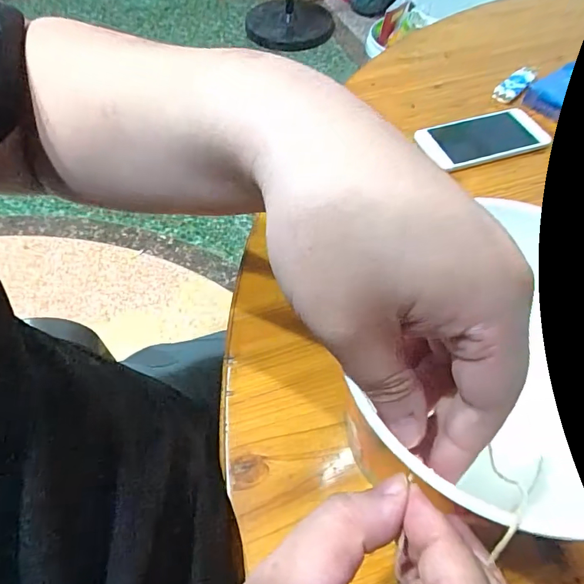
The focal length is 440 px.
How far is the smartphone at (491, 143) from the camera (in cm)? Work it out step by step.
Opposite edges: (425, 153), (539, 125)
Actual span parallel to the image plane ≈ 12.4 cm
Span in pixels = √((539 − 425)² + (153 − 125)²) = 117 px
Depth = focal length × actual span / span in pixels = 440 × 12.4 / 117 = 46.6 cm
